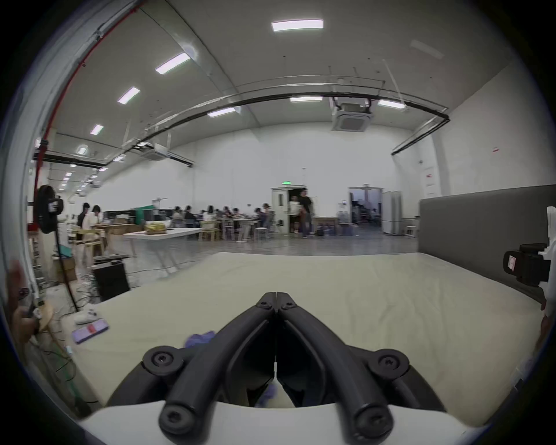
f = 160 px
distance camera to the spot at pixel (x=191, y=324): 1.4 feet.
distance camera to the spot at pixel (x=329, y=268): 3.4 feet.
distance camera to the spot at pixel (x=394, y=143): 21.2 feet.
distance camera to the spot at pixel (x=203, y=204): 26.8 feet.
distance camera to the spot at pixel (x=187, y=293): 2.1 feet.
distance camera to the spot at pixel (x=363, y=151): 22.4 feet.
